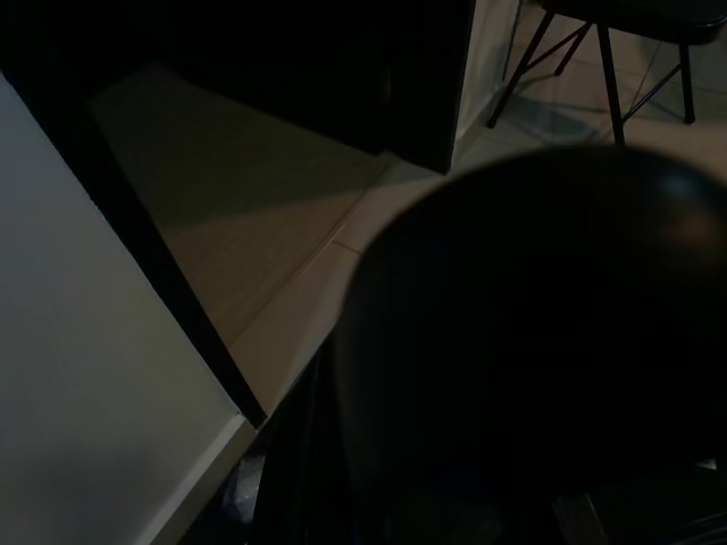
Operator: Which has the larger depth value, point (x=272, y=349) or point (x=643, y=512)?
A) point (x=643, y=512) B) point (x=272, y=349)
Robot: B)
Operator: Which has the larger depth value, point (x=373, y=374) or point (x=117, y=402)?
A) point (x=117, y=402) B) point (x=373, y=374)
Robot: A)
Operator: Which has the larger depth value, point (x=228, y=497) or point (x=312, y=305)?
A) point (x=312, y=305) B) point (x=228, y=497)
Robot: A)
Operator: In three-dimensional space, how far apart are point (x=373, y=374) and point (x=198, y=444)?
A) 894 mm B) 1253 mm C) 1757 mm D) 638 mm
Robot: D)
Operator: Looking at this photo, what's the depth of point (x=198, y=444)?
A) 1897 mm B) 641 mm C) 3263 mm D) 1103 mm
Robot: B)
